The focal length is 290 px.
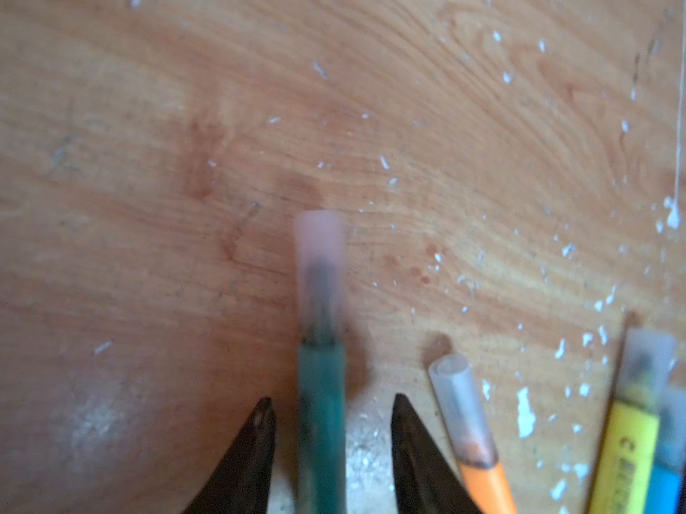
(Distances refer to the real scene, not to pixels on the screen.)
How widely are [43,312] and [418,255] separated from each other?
0.123 m

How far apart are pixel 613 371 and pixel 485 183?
115 mm

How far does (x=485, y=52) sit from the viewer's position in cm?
12.9

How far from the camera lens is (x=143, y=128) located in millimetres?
86

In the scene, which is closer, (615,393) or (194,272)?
(194,272)

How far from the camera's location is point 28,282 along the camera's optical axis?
3.01 inches

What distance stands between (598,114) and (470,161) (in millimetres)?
85

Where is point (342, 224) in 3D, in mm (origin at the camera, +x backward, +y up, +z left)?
(-107, 12, 0)

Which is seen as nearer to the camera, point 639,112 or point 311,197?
point 311,197

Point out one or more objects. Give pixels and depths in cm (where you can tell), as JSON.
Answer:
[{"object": "translucent pen cap", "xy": [320, 263], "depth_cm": 10.4}, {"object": "orange pen", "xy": [488, 480], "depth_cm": 11.4}, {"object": "green pen", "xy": [320, 401]}, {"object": "capped yellow pen", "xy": [626, 449], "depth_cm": 14.4}]

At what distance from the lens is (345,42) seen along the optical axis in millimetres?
108

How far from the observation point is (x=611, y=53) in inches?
6.17

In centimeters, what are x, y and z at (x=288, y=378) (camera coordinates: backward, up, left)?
(-10.1, -3.9, 1.9)

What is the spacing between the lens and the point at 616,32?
0.158 metres

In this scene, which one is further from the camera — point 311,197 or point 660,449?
point 660,449

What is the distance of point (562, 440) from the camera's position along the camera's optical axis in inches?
5.66

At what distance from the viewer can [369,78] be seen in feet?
0.364

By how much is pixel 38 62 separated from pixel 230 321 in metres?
0.090
